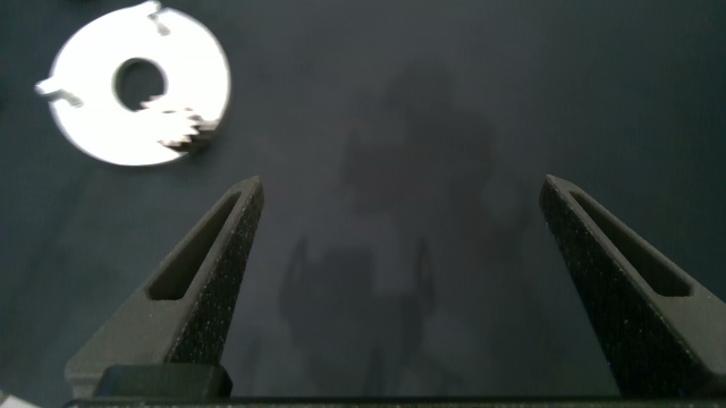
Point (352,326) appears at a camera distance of 0.31 meters.
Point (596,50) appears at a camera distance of 0.34 meters.
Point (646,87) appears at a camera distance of 0.34 meters.
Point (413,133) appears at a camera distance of 0.32 meters.
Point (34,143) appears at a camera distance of 0.30 meters.
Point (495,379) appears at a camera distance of 0.31 meters.
